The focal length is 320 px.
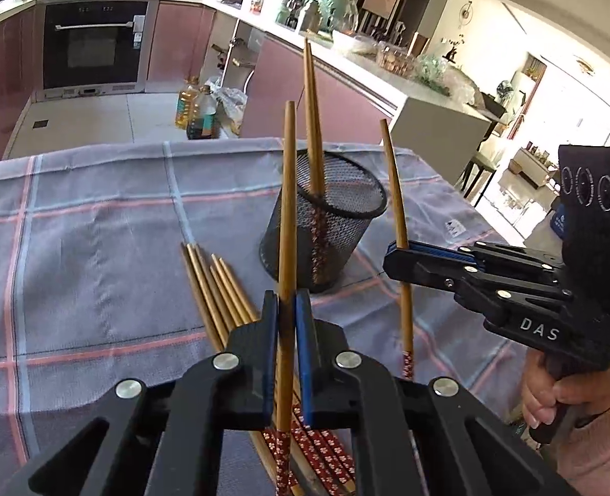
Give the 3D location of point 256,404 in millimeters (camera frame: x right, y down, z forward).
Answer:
(-11, 39, 71)

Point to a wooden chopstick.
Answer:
[288,195]

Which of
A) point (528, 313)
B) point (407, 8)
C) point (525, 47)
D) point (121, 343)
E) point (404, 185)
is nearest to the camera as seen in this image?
point (528, 313)

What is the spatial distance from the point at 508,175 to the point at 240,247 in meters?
4.865

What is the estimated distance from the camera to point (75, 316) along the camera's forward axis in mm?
181

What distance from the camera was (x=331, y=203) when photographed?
0.275m

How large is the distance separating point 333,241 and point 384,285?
10.4 centimetres

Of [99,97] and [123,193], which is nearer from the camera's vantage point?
[123,193]

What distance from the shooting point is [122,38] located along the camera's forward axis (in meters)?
1.516

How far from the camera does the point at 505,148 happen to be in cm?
428.7

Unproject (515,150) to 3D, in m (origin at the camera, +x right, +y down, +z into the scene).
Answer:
(3.440, -1.475, 4.097)

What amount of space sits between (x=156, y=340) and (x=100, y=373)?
4.9 centimetres

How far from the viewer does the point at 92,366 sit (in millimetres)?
165

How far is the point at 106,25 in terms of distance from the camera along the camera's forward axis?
137.2 cm

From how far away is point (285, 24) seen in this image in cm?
116.5

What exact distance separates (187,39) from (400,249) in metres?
2.357

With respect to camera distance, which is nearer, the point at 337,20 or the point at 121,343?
the point at 121,343

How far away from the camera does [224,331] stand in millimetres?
223
